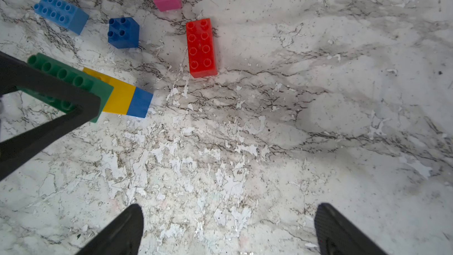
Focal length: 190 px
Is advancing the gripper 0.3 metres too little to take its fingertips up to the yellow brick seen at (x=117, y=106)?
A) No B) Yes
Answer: A
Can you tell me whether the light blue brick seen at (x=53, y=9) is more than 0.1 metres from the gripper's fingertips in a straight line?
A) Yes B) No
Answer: A
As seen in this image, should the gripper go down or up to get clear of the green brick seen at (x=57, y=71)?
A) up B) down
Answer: B
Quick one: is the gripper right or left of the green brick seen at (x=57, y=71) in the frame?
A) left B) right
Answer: B
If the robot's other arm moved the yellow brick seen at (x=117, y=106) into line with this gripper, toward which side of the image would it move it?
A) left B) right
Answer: B
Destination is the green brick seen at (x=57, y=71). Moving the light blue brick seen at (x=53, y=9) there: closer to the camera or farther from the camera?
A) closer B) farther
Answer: A
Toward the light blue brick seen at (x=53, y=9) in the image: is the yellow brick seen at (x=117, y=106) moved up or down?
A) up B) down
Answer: A
